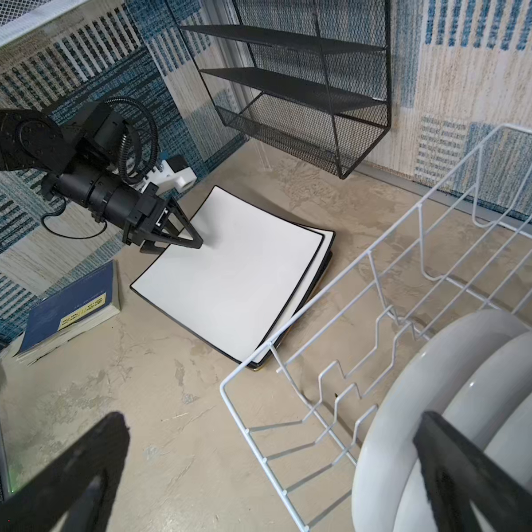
Taken left-right from the claw, the rack at (523,263) is located 0.33 m right.
I need to move sideways to line up with the plate at (432,377), and the move is 0.10 m right.
Looking down the gripper's axis, the fingertips are behind the plate at (432,377) by 0.07 m.
For the fingertips to be even with the rack at (523,263), the arm must advance 0.28 m.
